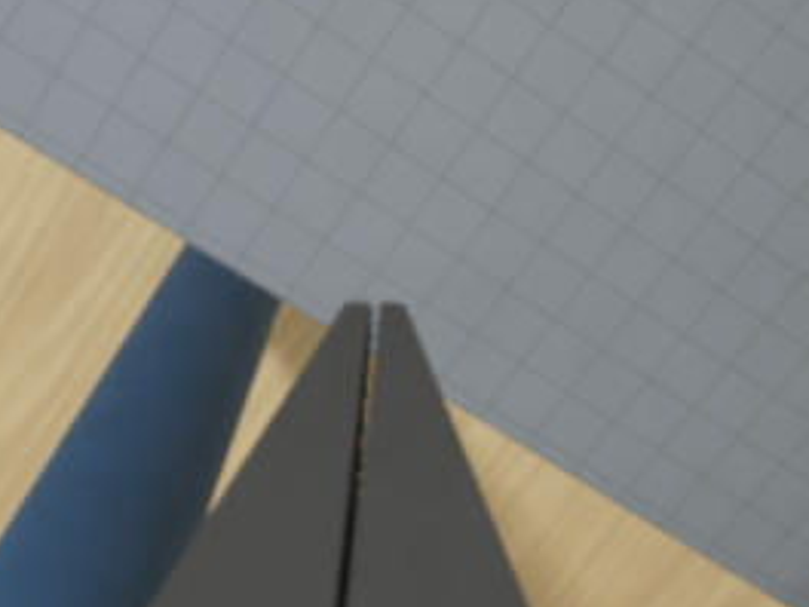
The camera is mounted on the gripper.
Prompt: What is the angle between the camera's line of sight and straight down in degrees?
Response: Around 23°.

